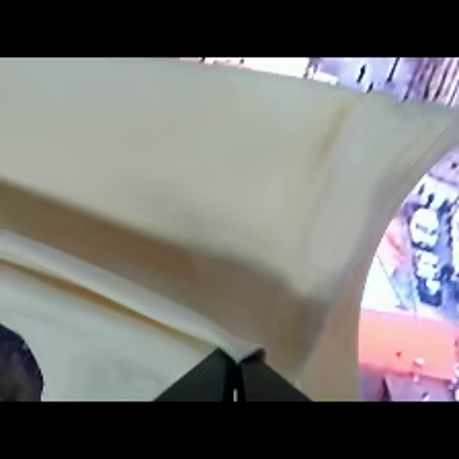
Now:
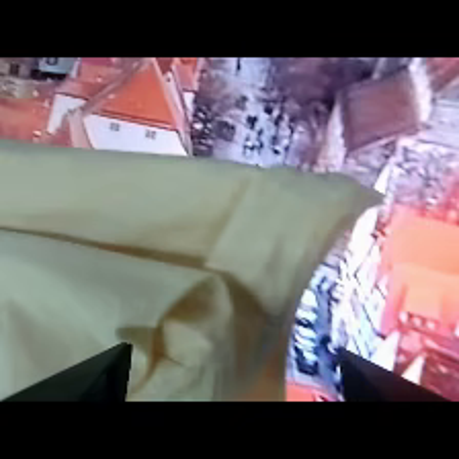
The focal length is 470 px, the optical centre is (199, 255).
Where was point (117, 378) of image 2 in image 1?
on the gripper
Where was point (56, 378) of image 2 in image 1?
on the gripper
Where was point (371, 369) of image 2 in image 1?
on the gripper
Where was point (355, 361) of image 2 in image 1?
on the gripper
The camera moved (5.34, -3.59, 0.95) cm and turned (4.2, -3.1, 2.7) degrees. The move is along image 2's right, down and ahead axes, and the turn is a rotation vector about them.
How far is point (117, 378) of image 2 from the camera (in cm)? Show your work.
In image 1: it moves with the camera, so can't triangulate
Depth by eye ~ 14.9 cm
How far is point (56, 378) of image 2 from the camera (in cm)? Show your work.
In image 1: it moves with the camera, so can't triangulate
Depth by eye ~ 12.7 cm
